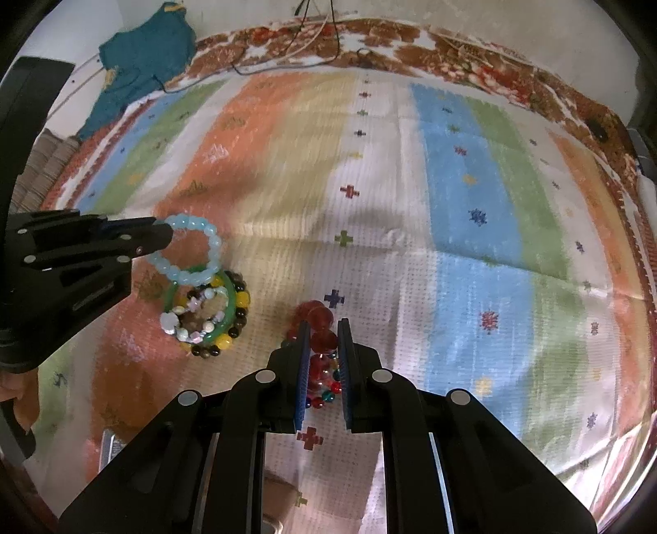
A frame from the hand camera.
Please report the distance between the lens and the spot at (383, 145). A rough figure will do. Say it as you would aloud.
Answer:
Two hundred eighty-four millimetres.
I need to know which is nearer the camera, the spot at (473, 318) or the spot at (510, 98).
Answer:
The spot at (473, 318).
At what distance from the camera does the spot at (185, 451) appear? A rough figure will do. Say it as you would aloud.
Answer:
Forty-four millimetres.
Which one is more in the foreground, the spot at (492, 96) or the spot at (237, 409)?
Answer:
The spot at (237, 409).
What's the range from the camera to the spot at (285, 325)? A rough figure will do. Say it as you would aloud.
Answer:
Two hundred millimetres.
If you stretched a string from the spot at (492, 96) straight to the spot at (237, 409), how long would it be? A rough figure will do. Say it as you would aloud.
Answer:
Six hundred seventy millimetres.
